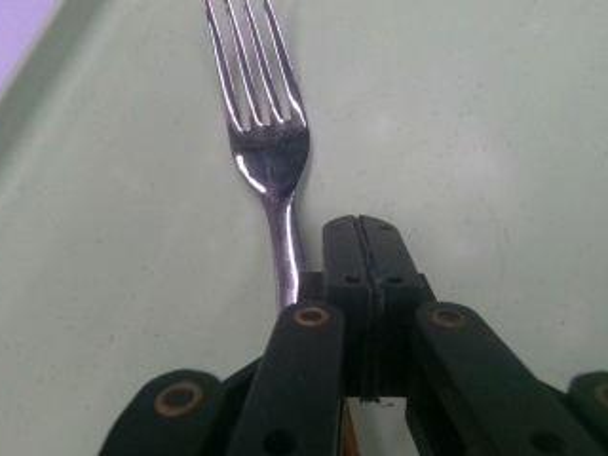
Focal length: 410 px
- is the fork at x=266, y=143 closer than 27 cm to the camera
Format: JSON
- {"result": true}
- What is the depth value of the green tray at x=527, y=143? Give it in cm. Format: JSON
- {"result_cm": 11.6}
- Estimate the camera's range to the spot at pixel x=303, y=278. Give it in cm. Format: JSON
- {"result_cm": 8.2}
- Does the gap between the lens and the spot at pixel x=154, y=350 exceed 22 cm? Format: JSON
- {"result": false}
- please estimate depth for the spot at pixel x=280, y=23
Give it in cm. Format: JSON
- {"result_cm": 13.6}
- Camera distance of the spot at pixel x=61, y=80? Give it in cm. Format: JSON
- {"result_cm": 14.1}
